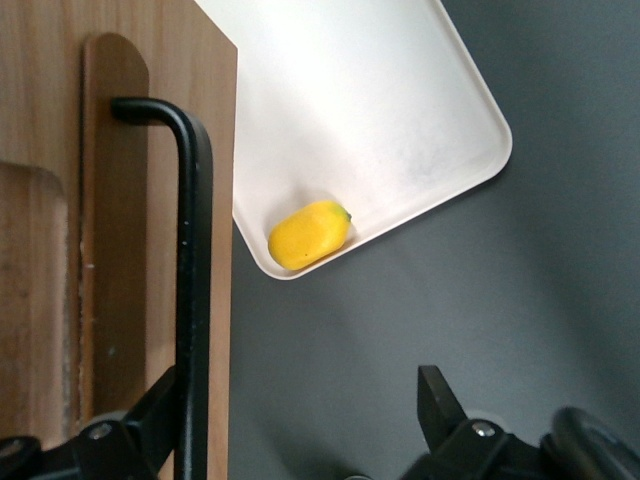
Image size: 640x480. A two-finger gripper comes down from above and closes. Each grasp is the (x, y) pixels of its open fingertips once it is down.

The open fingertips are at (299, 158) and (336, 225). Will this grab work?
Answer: No

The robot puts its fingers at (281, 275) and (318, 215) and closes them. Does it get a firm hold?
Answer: No

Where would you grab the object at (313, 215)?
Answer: [[295, 201], [330, 265]]

